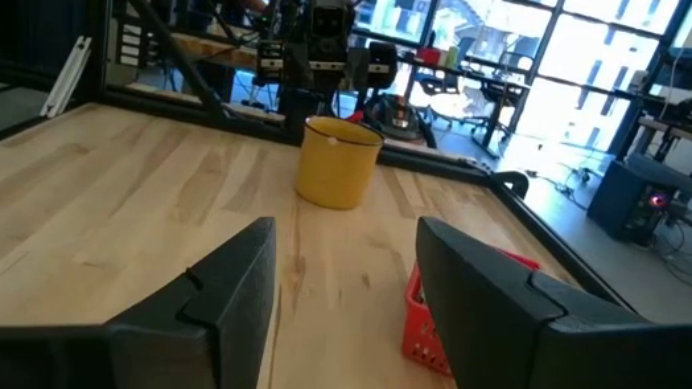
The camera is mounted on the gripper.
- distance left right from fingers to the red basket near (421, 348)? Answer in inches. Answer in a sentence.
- The side offset from the fingertips to the red basket near (421, 348) works out to 2.8 inches to the right.
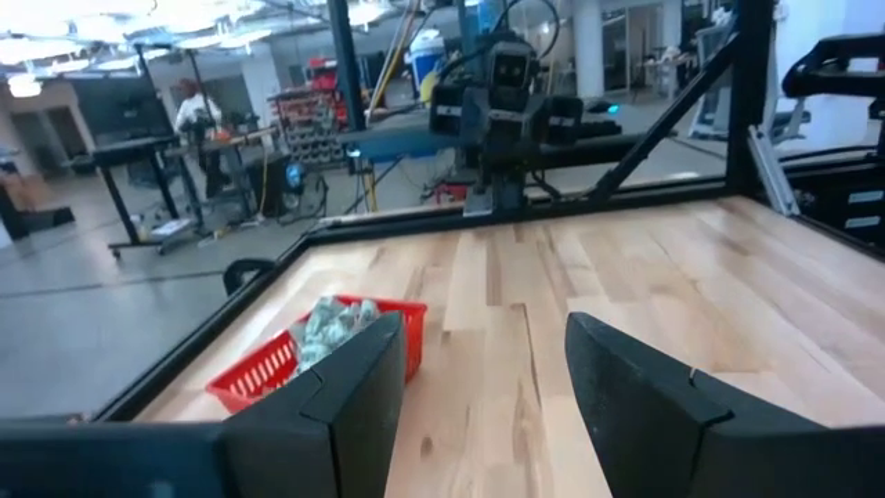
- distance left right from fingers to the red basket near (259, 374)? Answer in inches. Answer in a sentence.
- The side offset from the fingertips to the red basket works out to 6.0 inches to the left.
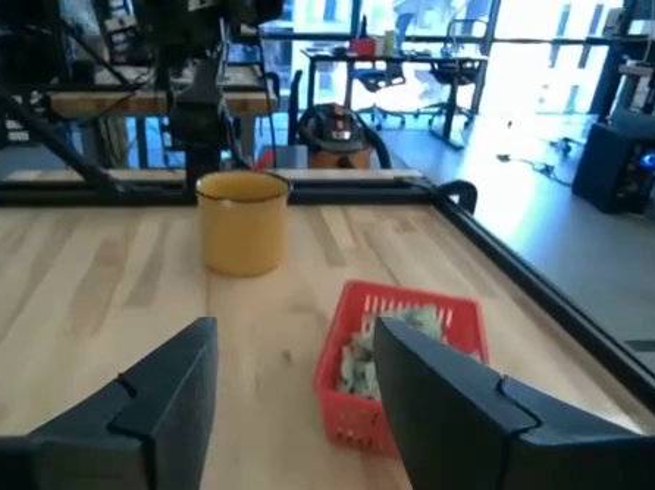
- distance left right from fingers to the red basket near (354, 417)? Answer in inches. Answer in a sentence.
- The side offset from the fingertips to the red basket works out to 2.0 inches to the right.
